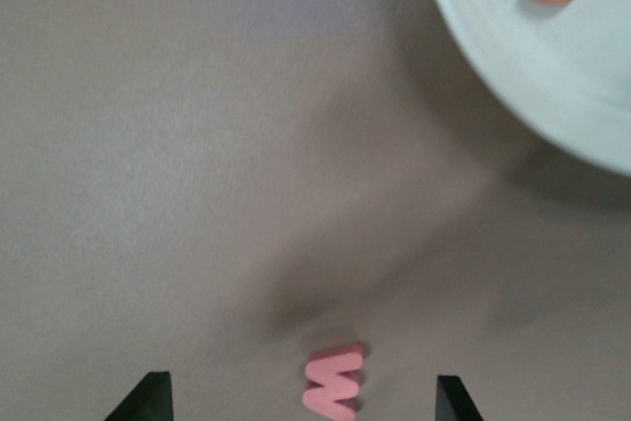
(1) The plate seen at (602,71) is the target. How far do I shift sideways and vertically to align?
(A) 4 inches right and 4 inches up
(B) 4 inches left and 4 inches up
(C) 4 inches left and 4 inches down
(D) 4 inches right and 4 inches down
Solution: A
